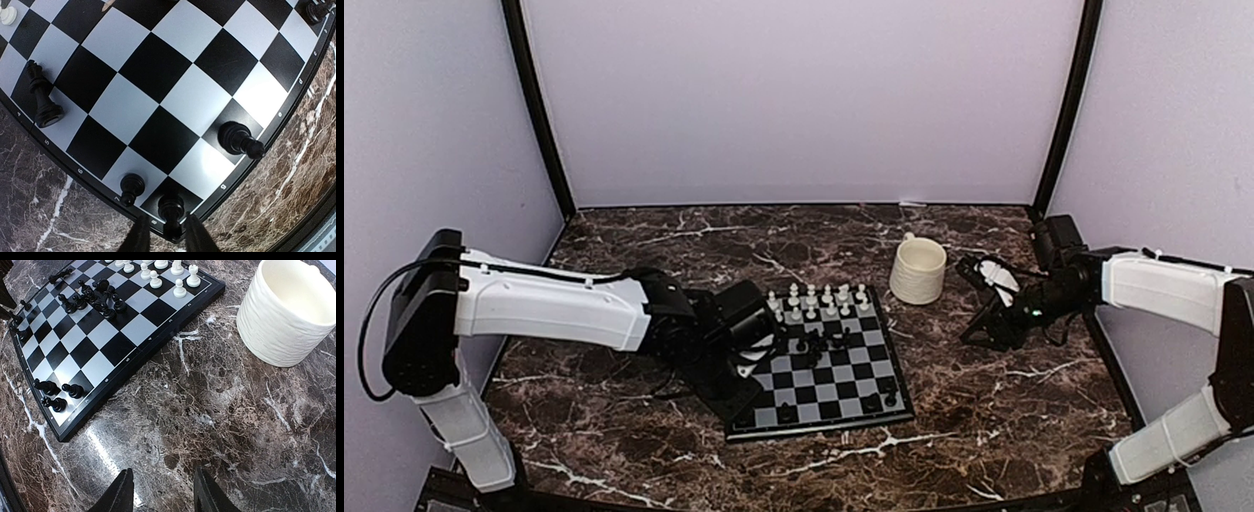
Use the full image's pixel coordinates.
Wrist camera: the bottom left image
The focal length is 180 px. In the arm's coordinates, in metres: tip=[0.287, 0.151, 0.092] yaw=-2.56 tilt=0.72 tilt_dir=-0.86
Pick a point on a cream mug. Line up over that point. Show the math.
Cream mug: at (289, 312)
Where the gripper would land: (173, 458)
Error right in the image: about 0.098 m
Error up in the image: about 0.108 m
Image right, in the arm's axes = (cos(yaw), sin(yaw)) = (cos(-2.56), sin(-2.56)) = (-0.836, -0.549)
Image up, in the arm's axes = (-sin(yaw), cos(yaw)) = (0.549, -0.836)
Move = error right * image right + error up * image up = 0.098 * (-0.836, -0.549) + 0.108 * (0.549, -0.836) = (-0.023, -0.144) m
Target = tip + move = (0.287, 0.151) + (-0.023, -0.144) = (0.264, 0.007) m
Length of the move = sqrt((-0.023)^2 + (-0.144)^2) = 0.146 m
Lined up before the move (within 0.02 m)? 0.146 >= 0.02, so no
